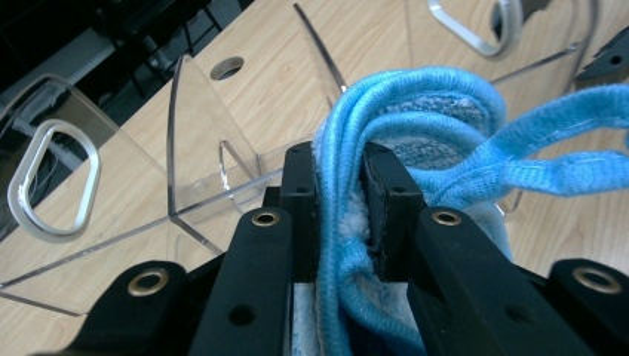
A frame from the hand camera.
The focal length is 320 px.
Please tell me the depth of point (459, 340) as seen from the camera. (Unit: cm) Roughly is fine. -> Somewhere near 5 centimeters.
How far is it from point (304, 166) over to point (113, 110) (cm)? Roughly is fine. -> Roughly 211 centimeters.
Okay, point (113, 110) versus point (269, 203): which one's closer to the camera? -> Point (269, 203) is in front.
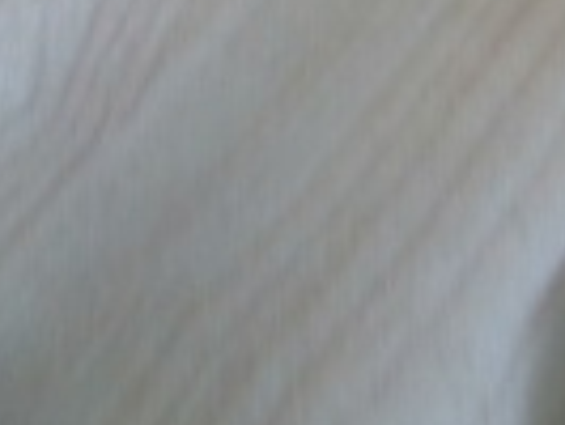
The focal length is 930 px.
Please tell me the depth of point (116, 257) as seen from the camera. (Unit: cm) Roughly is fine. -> Somewhere near 10 centimeters.
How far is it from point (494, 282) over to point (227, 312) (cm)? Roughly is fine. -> Roughly 3 centimeters.
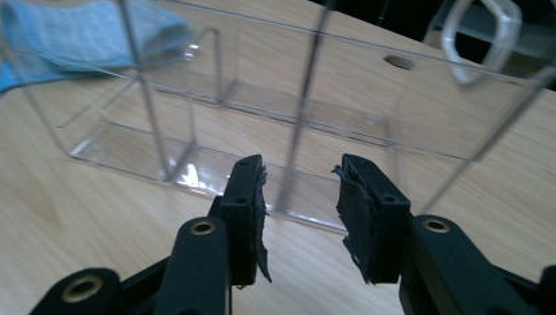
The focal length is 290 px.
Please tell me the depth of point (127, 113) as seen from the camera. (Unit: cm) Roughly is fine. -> Somewhere near 25 centimeters.
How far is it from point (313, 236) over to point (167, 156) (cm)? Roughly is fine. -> Roughly 12 centimeters.
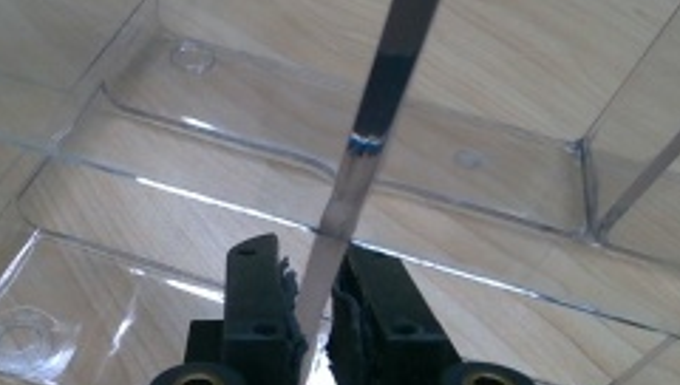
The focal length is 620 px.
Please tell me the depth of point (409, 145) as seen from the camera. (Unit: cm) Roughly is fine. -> Somewhere near 22 centimeters.
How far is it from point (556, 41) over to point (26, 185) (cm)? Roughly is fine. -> Roughly 23 centimeters.
